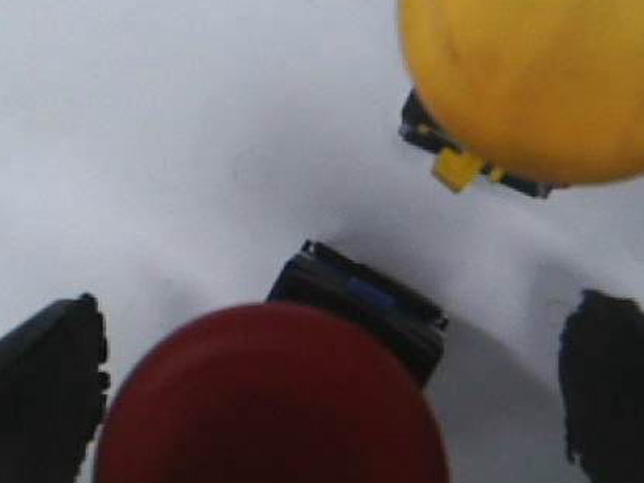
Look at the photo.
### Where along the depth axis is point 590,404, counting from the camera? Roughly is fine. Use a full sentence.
The distance from the camera to point 590,404 is 121 millimeters.

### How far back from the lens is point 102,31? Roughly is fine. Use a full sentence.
The distance between the camera and point 102,31 comes out to 161 millimeters.

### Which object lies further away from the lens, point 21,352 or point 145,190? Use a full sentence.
Of point 21,352 and point 145,190, the more remote from the camera is point 145,190.

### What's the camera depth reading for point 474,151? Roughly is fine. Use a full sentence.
The range from the camera to point 474,151 is 82 millimeters.

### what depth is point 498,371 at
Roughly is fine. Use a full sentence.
The z-distance from the camera to point 498,371 is 155 millimeters.

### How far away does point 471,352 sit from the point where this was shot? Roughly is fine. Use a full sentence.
The camera is separated from point 471,352 by 155 millimeters.

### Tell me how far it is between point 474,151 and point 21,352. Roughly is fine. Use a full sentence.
Point 474,151 and point 21,352 are 63 millimeters apart.

